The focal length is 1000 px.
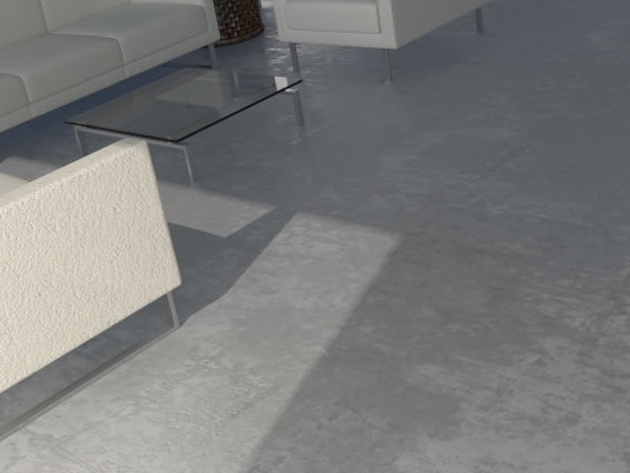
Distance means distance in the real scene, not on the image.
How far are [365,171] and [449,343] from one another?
1282mm

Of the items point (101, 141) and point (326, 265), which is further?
point (101, 141)

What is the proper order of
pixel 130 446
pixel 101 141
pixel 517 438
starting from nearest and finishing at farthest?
pixel 517 438, pixel 130 446, pixel 101 141

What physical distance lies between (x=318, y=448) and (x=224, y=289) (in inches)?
35.5

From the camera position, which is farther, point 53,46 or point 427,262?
point 53,46

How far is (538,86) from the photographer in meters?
4.29

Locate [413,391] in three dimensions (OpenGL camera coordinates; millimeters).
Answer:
(238, -376, -2435)

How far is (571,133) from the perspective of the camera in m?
3.76

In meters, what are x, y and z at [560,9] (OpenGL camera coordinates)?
(1.27, 1.17, -5.32)

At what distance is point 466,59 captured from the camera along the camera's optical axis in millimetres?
4817

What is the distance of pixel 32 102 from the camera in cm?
458

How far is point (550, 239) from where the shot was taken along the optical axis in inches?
119

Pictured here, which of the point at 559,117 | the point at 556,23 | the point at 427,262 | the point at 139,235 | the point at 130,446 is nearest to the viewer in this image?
the point at 130,446

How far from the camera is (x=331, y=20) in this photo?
4.76 meters

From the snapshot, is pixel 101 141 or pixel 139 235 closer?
pixel 139 235

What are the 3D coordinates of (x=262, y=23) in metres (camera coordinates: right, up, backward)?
(-0.32, 1.28, -6.05)

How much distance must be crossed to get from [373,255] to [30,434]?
3.87 feet

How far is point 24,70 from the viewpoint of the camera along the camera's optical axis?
4.57 m

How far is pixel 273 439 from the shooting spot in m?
2.34

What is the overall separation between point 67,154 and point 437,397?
270 centimetres

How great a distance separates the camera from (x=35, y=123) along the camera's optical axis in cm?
509

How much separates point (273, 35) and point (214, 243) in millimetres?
2766

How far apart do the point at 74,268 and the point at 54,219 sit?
0.15 metres
